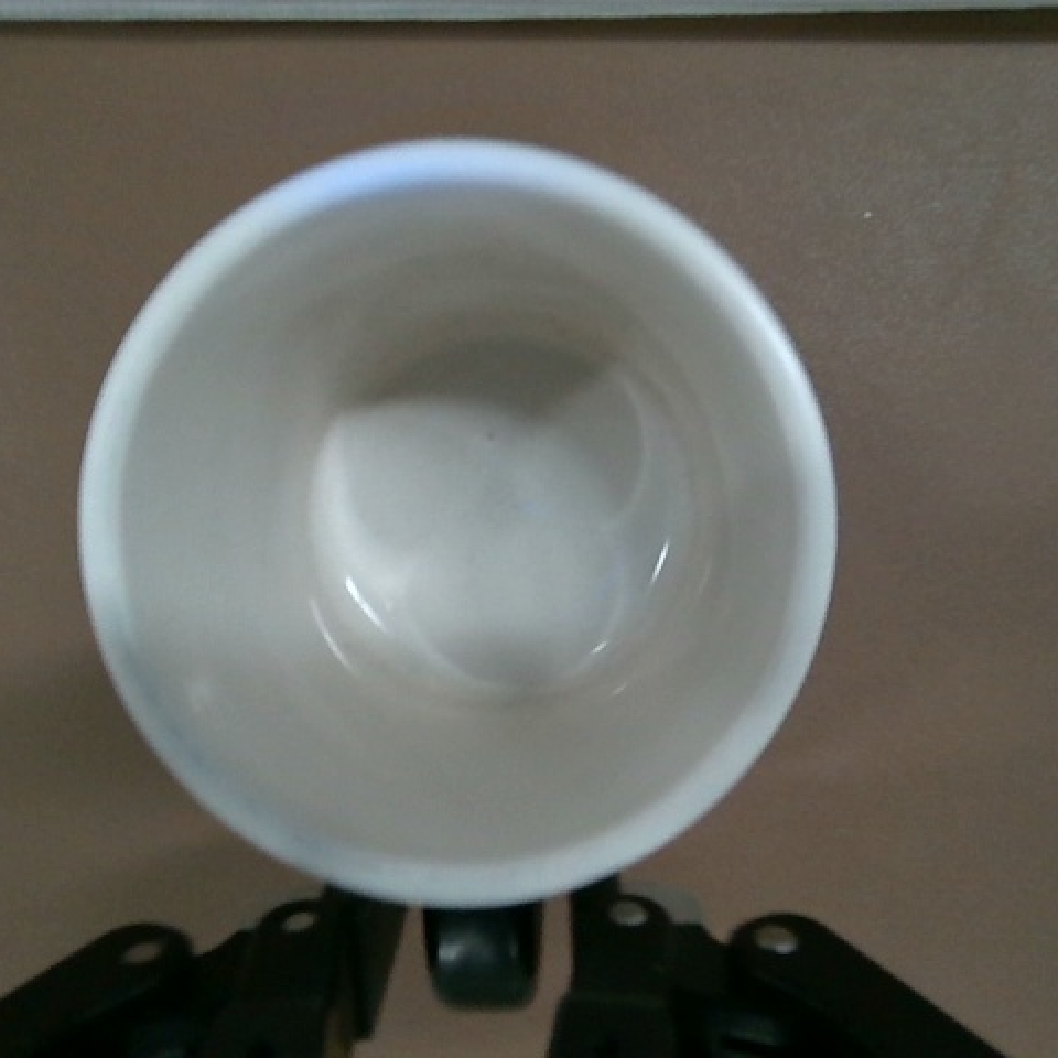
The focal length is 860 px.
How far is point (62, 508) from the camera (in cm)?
19.3
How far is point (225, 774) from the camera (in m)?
0.110
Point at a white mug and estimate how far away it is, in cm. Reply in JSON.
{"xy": [459, 479], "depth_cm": 18.4}
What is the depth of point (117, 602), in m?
0.109
